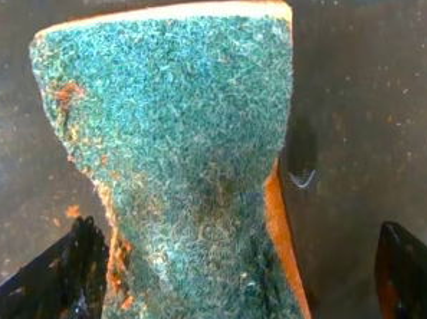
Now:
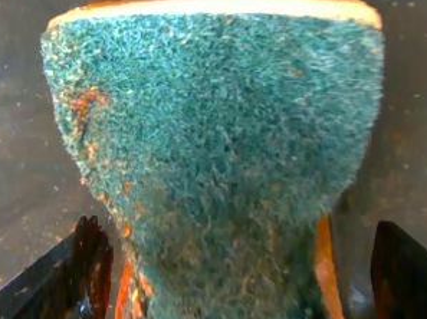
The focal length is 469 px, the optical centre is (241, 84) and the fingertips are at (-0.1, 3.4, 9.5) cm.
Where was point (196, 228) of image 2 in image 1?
[158, 186]
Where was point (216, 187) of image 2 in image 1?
[170, 151]
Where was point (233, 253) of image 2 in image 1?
[189, 205]
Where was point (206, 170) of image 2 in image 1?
[161, 138]
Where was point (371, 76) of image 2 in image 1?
[282, 57]
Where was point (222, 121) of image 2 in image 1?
[171, 99]
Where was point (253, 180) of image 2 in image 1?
[200, 145]
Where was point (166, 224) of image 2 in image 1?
[134, 185]
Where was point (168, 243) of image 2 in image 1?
[137, 201]
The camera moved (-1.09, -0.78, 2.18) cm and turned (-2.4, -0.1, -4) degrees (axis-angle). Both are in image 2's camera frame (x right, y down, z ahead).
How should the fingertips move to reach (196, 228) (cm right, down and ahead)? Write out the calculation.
Same point in image 1: (158, 186)
Lens distortion: small
With the camera's turn undone = (158, 186) rotated by (2.4, 0.1, 4) degrees = (153, 160)
Disparity in y = 160 − 228 = -68 px
Pixels from centre = 160 − 84 = 76 px
Depth = (focal length × move down − pixels from centre × move ahead) ÷ disparity = (469 × (-0.78) − 76 × 2.18) ÷ (-68) = (-365.82 − 165.68) ÷ (-68) = -531.5 ÷ (-68) = 7.8 cm
Right of the camera = (x − centre x) × depth ÷ focal length = (196 − 241) × 7.8 ÷ 469 = -0.7 cm
Down from the camera = (y − centre y) × depth ÷ focal length = (228 − 84) × 7.8 ÷ 469 = 2.4 cm
From the fingertips = (right, down, depth) − fingertips = (-0.7, 2.4, 7.8) − (-0.1, 3.4, 9.5) = (-0.6, -1.0, -1.7) cm
If I closed now, would that point be between the fingertips? maybe
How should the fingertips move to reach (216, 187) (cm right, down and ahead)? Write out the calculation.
Same point in image 1: (170, 151)
Lens distortion: small
With the camera's turn undone = (170, 151) rotated by (2.4, 0.1, 4) degrees = (167, 126)
Disparity in y = 126 − 187 = -61 px
Pixels from centre = 126 − 84 = 42 px
Depth = (focal length × move down − pixels from centre × move ahead) ÷ disparity = (469 × (-0.78) − 42 × 2.18) ÷ (-61) = (-365.82 − 91.56) ÷ (-61) = -457.38 ÷ (-61) = 7.5 cm
Right of the camera = (x − centre x) × depth ÷ focal length = (216 − 241) × 7.5 ÷ 469 = -0.4 cm
Down from the camera = (y − centre y) × depth ÷ focal length = (187 − 84) × 7.5 ÷ 469 = 1.6 cm
From the fingertips = (right, down, depth) − fingertips = (-0.4, 1.6, 7.5) − (-0.1, 3.4, 9.5) = (-0.3, -1.8, -2.0) cm
If I closed now, would that point be between the fingertips? no
